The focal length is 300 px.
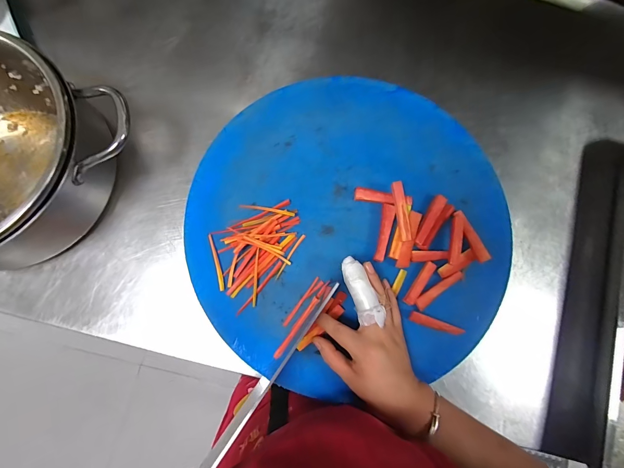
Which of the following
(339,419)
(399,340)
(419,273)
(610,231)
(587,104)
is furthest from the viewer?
(587,104)

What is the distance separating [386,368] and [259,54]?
1.644 feet

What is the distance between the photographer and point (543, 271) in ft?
1.555

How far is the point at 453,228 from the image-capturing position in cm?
37.7

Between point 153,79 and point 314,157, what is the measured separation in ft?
0.991

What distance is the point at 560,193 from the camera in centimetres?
51.3

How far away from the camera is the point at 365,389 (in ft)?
1.045

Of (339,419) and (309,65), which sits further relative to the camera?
(309,65)

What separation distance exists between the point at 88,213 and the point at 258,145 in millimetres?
264

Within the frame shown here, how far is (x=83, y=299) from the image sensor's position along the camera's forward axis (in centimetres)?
43.2

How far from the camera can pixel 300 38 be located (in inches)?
20.83

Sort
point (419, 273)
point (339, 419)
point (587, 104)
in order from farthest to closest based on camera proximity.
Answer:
point (587, 104)
point (419, 273)
point (339, 419)

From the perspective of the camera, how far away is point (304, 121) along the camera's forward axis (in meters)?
0.411

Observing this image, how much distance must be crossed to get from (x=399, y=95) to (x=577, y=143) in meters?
0.360

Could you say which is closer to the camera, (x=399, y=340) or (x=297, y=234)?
(x=399, y=340)

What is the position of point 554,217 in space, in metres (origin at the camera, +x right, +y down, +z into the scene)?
(0.399, -0.027, 0.499)

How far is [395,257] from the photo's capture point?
37.4 cm

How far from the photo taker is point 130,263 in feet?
1.454

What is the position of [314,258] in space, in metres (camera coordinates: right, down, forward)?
(0.004, 0.030, 0.380)

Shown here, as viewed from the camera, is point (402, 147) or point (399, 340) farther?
point (402, 147)

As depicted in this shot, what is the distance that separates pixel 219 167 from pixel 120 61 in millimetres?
279

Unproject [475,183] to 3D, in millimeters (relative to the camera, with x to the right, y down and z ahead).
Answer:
(217, -67, 402)

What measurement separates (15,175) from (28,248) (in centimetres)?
12.4
